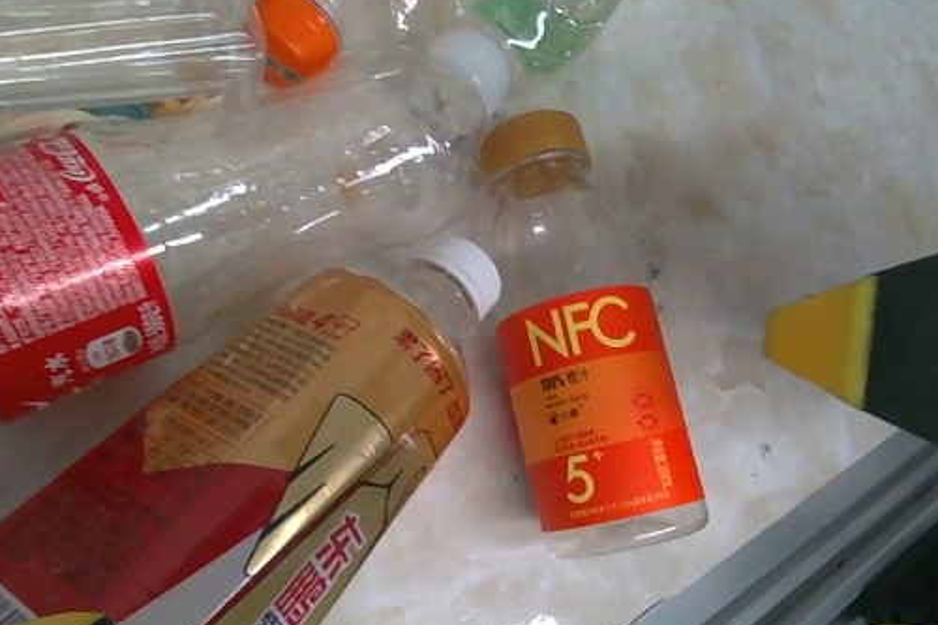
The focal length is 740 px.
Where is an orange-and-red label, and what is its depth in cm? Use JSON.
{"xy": [597, 410], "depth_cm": 23.8}
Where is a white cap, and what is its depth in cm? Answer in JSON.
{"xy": [468, 53], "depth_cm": 25.6}
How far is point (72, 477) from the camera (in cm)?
17.0
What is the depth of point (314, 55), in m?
0.243
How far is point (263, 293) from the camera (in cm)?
21.2
